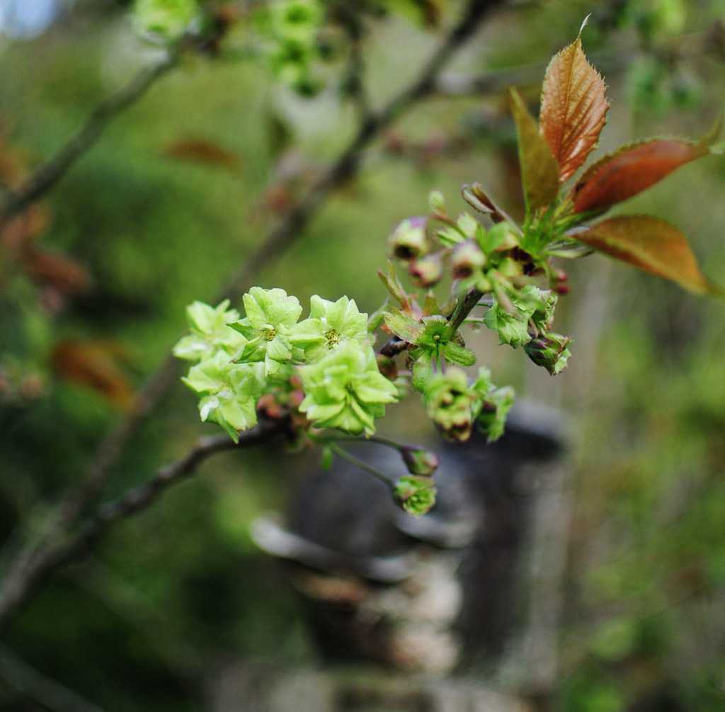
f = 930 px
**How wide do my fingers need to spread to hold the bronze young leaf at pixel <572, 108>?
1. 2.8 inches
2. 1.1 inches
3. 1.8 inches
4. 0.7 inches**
2.

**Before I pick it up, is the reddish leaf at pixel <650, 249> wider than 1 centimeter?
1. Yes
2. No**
1.

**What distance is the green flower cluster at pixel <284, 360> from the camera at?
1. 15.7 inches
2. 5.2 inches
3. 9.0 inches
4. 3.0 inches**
1.

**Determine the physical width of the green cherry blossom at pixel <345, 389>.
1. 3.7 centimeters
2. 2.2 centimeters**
1.

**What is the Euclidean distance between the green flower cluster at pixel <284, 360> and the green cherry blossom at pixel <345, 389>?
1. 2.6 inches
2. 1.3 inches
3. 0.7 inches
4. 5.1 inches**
2.

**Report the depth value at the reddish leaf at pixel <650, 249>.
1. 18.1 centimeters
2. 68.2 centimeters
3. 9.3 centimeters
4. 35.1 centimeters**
4.

